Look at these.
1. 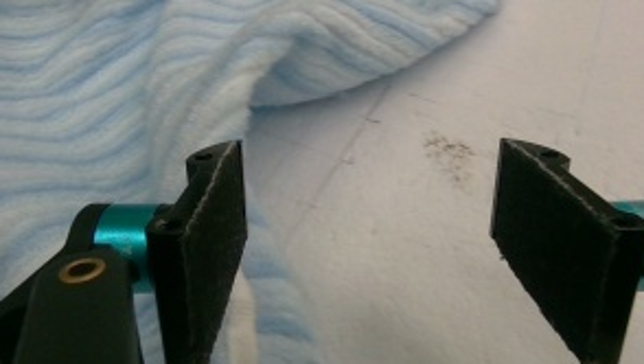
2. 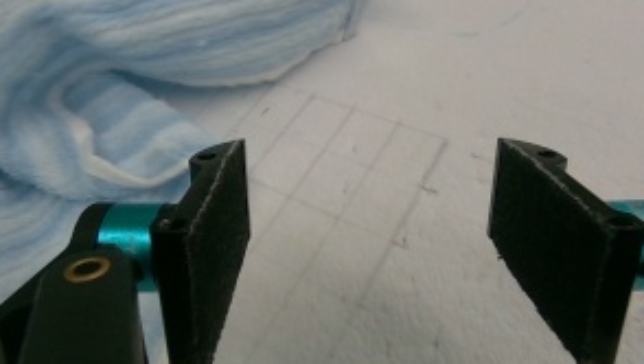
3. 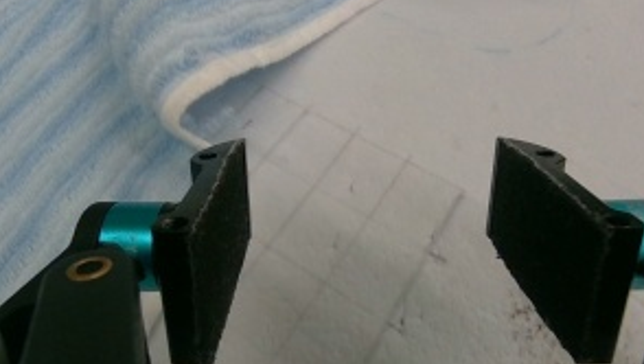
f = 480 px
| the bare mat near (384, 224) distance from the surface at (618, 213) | 0.075 m. |
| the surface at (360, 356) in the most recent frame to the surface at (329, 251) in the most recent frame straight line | 0.030 m. |
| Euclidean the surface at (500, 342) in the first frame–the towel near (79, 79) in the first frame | 0.201 m. |
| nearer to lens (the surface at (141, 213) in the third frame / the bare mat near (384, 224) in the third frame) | The surface at (141, 213) in the third frame. |
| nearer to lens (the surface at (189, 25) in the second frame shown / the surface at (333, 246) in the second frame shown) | The surface at (333, 246) in the second frame shown. |
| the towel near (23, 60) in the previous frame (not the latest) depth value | 0.181 m. |
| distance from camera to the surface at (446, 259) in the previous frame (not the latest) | 0.148 m. |
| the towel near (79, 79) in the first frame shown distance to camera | 0.214 m. |
